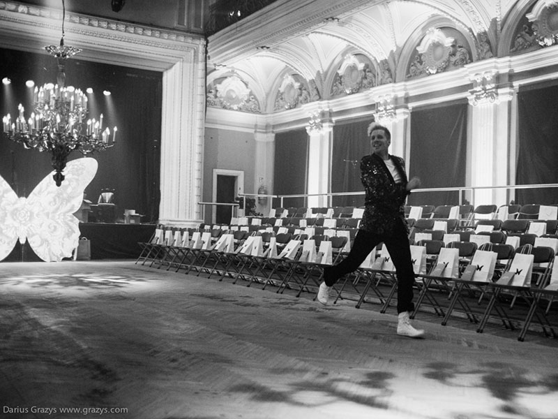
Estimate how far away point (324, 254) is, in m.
7.523
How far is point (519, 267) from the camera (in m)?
5.332
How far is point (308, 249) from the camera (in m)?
7.752
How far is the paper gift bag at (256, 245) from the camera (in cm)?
895.3
